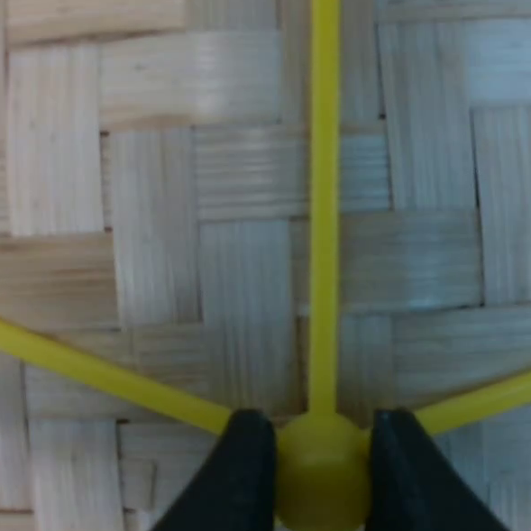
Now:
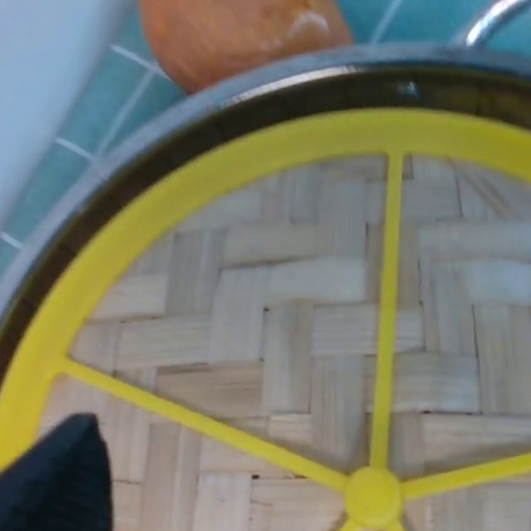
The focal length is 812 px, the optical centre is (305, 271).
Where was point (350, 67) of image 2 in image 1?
out of view
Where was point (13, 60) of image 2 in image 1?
out of view
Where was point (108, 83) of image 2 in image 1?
out of view
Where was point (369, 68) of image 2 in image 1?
out of view
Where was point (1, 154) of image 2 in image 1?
out of view
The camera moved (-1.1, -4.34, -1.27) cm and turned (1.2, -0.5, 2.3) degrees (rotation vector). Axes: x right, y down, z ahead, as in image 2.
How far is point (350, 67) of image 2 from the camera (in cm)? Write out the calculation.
Match in image 1: out of view, so can't triangulate
Depth by eye: about 23.3 cm
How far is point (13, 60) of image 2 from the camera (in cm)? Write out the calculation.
Match in image 1: out of view, so can't triangulate
Depth by eye: about 30.0 cm
